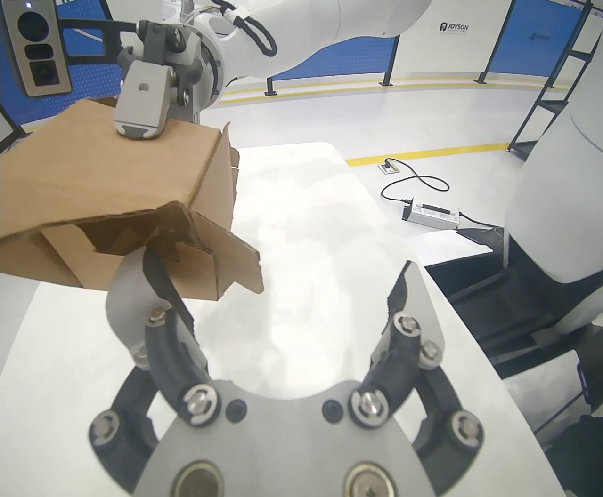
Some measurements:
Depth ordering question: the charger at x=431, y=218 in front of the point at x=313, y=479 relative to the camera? nope
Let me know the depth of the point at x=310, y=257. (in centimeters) 35.9 centimeters
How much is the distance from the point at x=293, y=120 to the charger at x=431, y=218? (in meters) 1.654 meters
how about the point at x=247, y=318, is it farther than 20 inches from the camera nope
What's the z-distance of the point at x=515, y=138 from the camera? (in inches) 65.1 inches
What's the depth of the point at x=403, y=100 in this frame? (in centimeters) 243.8 centimeters
